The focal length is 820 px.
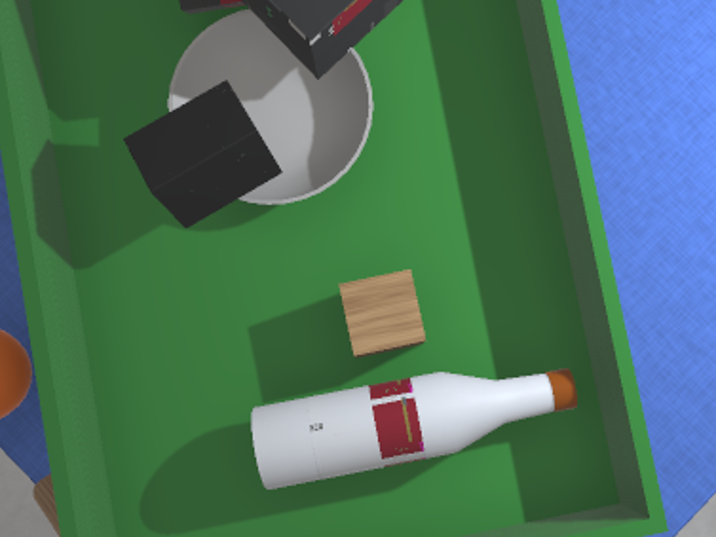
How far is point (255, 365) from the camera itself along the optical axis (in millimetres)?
635

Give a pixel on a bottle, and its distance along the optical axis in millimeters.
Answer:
[394, 422], 566 millimeters

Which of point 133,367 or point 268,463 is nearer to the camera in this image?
point 268,463

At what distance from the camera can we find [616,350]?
556 millimetres

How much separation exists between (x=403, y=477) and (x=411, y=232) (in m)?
0.189

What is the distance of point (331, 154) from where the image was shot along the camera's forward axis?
2.113 feet

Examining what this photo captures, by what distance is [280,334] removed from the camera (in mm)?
637

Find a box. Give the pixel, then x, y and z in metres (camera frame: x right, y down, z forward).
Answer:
[202, 154], at (-0.100, -0.074, 0.549)

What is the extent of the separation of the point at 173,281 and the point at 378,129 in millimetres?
199

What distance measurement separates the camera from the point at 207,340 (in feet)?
2.095

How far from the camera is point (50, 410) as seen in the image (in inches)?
22.18

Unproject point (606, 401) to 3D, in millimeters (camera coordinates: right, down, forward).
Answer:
(186, 99, 599)

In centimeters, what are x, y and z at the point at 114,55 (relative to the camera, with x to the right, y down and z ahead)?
(-18.9, -16.6, 67.3)

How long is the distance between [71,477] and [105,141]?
0.851 feet

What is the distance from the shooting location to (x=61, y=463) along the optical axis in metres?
0.558

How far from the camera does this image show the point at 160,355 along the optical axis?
0.638 m

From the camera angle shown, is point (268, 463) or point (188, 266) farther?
point (188, 266)

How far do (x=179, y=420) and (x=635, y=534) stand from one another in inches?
13.48
